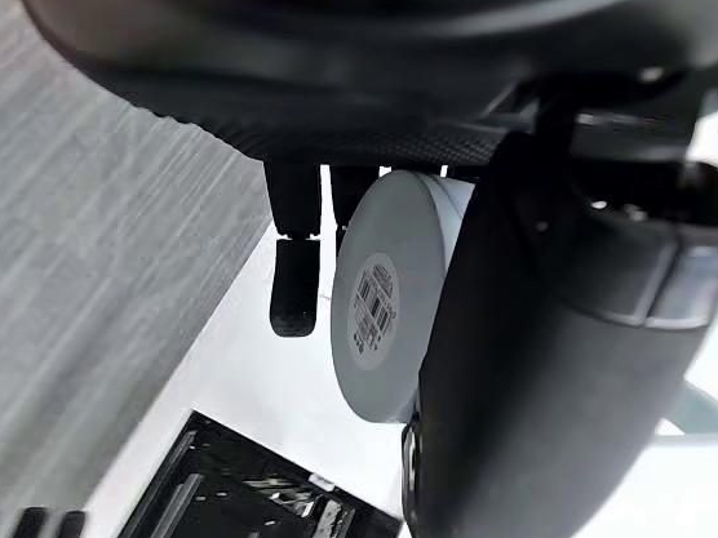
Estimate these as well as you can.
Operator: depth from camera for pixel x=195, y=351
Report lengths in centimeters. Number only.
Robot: 112
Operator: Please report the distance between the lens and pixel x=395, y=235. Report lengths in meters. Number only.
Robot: 0.09
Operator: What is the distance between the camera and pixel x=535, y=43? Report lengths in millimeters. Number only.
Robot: 40
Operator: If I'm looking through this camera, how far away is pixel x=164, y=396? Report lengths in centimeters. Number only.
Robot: 108
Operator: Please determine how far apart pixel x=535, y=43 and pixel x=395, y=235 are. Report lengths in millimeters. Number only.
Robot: 57
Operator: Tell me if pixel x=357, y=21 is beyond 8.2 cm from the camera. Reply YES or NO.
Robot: NO
